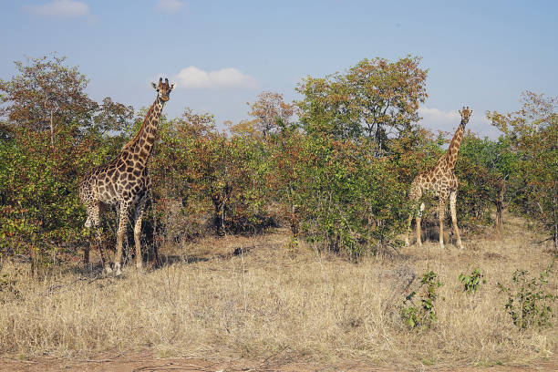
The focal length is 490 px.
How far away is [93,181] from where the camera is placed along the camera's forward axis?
12.1 metres

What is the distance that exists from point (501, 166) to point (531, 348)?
1746 centimetres

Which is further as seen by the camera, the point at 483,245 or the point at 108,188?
the point at 483,245

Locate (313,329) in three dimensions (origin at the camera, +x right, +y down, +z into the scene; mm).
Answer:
(468, 1967, 6750)

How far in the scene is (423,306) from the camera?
24.0ft

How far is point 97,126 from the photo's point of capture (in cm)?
2425

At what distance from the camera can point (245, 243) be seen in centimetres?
1678

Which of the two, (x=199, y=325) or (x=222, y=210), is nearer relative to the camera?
(x=199, y=325)

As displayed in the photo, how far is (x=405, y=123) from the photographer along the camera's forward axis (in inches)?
848

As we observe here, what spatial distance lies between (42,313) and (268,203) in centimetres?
1025

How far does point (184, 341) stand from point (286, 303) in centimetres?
216

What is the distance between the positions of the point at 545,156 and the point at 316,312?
11.5 m

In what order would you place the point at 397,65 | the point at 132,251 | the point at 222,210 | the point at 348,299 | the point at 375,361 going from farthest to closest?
the point at 397,65
the point at 222,210
the point at 132,251
the point at 348,299
the point at 375,361

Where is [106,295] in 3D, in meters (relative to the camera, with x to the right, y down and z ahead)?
(-3.17, 2.02, 9.05)

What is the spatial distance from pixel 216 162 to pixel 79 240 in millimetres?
6030

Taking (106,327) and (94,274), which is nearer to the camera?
(106,327)

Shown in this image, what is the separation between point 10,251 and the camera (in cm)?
1055

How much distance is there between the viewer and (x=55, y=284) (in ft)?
32.2

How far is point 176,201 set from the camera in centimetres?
1530

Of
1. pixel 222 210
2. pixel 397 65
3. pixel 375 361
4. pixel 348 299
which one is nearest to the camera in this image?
pixel 375 361

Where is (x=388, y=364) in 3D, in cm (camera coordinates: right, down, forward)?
(133, 215, 595)

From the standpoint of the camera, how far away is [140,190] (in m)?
12.0

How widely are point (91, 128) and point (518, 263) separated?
1908cm
